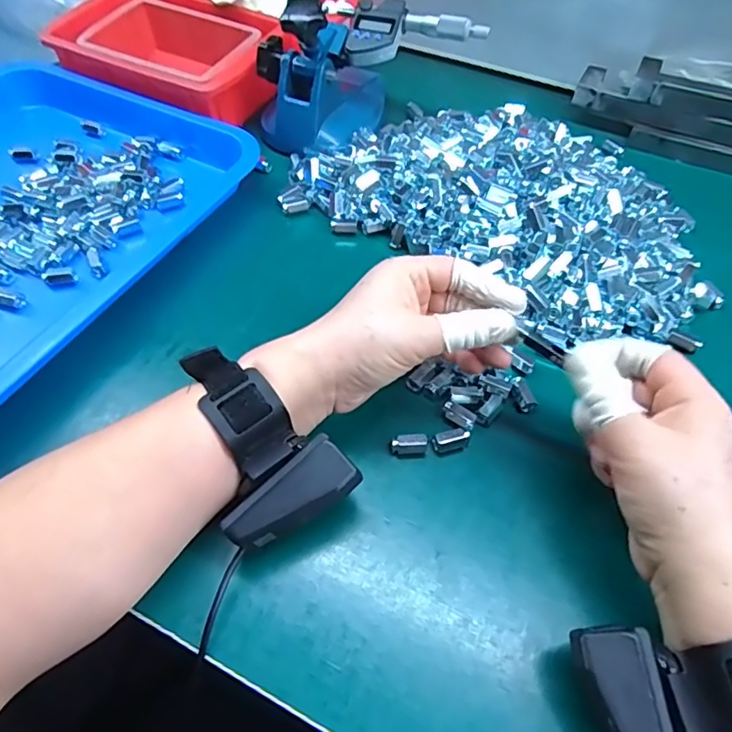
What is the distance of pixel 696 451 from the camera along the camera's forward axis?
0.797 ft

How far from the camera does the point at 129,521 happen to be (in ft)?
0.832

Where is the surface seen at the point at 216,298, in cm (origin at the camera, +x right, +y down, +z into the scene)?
(-11.0, -5.0, 41.1)

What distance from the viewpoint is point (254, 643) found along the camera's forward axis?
10.90 inches

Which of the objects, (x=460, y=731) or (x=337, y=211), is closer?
(x=460, y=731)

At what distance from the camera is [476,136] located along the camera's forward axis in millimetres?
481

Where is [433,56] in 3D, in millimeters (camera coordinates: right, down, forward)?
(76, -348, 626)

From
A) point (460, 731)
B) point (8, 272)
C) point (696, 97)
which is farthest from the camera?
point (696, 97)

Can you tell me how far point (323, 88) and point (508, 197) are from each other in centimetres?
19.4

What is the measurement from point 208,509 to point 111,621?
0.068 m

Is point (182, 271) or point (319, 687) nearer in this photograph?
point (319, 687)

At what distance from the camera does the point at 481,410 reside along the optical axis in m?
0.352

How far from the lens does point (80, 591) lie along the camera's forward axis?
246 millimetres

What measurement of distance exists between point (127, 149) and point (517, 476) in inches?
16.78

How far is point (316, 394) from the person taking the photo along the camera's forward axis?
297mm

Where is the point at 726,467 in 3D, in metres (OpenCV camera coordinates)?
(0.157, 0.044, 0.242)

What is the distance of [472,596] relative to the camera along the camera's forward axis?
0.959 feet

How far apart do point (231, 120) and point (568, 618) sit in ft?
1.594

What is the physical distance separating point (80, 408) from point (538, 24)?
56.3 centimetres

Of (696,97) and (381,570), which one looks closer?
(381,570)

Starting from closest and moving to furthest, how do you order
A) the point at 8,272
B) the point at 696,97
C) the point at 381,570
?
the point at 381,570
the point at 8,272
the point at 696,97

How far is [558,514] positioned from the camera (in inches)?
12.79

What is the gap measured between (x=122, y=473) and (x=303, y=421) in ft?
0.305
